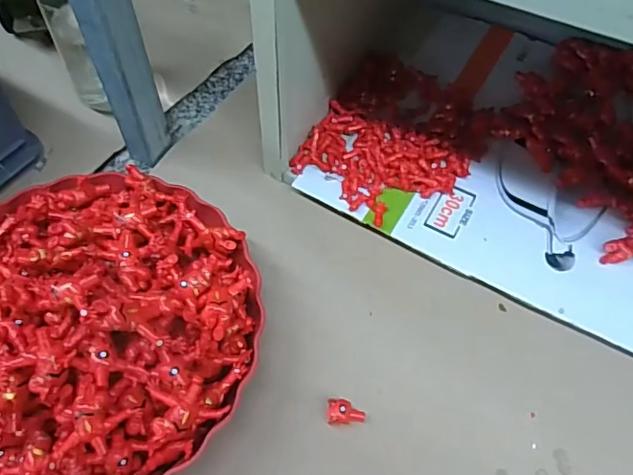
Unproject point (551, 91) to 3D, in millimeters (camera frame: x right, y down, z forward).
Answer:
(223, -139, 520)

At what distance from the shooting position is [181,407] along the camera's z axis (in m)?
0.308

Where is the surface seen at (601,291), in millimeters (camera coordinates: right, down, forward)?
(218, 42, 416)

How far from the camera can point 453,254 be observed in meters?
0.433

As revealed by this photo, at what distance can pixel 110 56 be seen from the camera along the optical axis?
39.1 cm

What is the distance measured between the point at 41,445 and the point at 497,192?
38.7 cm

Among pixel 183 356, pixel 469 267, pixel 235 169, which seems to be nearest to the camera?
pixel 183 356

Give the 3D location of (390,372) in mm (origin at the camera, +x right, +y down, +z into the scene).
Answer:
(54, 98, 390)

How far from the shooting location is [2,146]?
0.466 m

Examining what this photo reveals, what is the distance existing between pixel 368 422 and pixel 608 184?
0.289 meters

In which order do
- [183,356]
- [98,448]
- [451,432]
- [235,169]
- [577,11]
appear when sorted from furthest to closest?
1. [235,169]
2. [451,432]
3. [183,356]
4. [98,448]
5. [577,11]

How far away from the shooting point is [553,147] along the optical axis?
0.482 m

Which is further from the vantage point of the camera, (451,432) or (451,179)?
(451,179)

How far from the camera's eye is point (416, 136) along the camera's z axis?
0.484 meters

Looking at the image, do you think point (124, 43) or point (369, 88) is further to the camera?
point (369, 88)

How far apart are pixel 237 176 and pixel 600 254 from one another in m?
0.308

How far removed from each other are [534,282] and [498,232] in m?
0.050

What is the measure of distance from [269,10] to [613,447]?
36.8 centimetres

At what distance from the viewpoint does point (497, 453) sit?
36.2 cm

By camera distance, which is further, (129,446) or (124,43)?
(124,43)

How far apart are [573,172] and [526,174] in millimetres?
39

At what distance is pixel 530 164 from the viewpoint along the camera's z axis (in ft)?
1.579

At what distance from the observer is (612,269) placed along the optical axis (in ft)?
1.395
